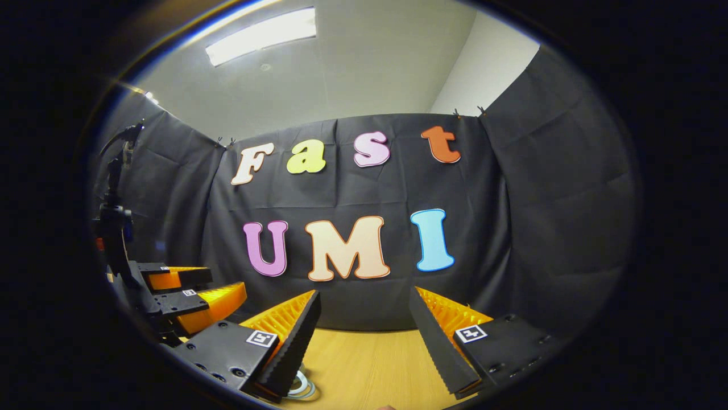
Q: distance from camera to the black cloth wall @ <352, 193>?
A: Around 0.856 m.
Q: Could you estimate how far the point at <418, 270> is from the camera?
A: Around 0.717 m.
Q: Can you tell me which is farther away, the point at <287, 123> or the point at <319, 188>?
A: The point at <287, 123>.
Q: the depth at the point at <298, 200>?
A: Around 0.858 m.
